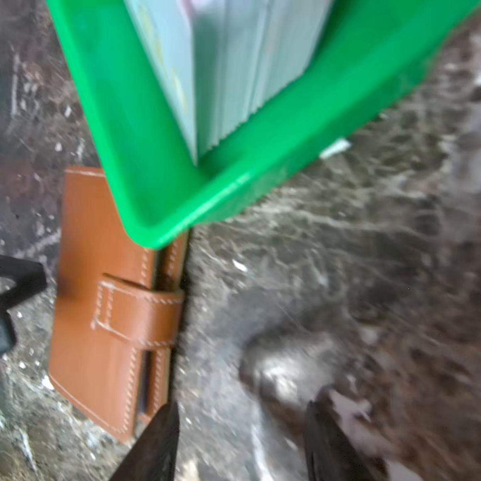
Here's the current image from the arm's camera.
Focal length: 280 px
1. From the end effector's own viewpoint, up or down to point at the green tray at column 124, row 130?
up
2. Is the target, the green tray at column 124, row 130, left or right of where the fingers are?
left
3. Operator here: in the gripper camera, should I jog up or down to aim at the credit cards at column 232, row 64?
up
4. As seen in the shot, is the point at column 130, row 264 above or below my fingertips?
above
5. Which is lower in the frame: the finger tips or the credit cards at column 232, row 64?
the finger tips
